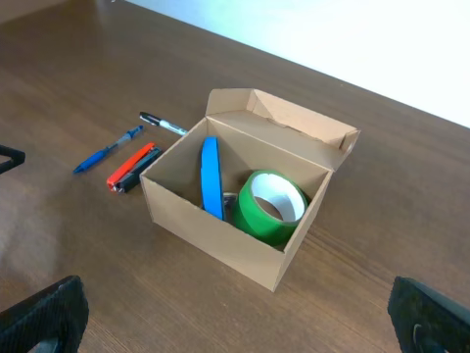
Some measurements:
Q1. gripper needs to avoid the blue magnetic whiteboard duster near (210,157) — move left or right?
A1. Right.

Q2. With respect to the blue magnetic whiteboard duster near (210,157), what is the relative position of the green tape roll near (268,186) along the camera's left/right, up/down and forward/back axes?
A2. 3.1 inches to the right, then 1.6 inches down, then 1.0 inches forward.

